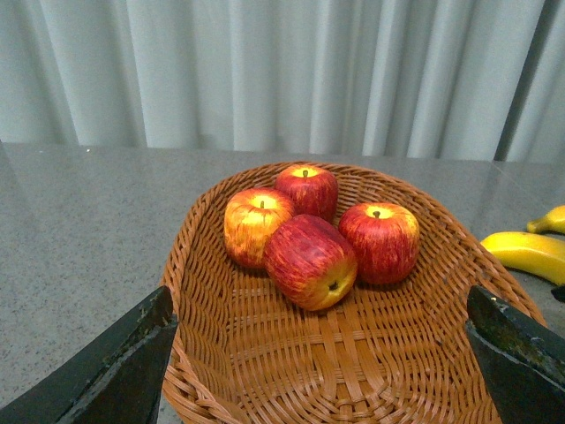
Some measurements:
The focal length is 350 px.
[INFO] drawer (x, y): no drawer in view
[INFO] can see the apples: yep
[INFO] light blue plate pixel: light blue plate not found
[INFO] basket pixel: <352, 370>
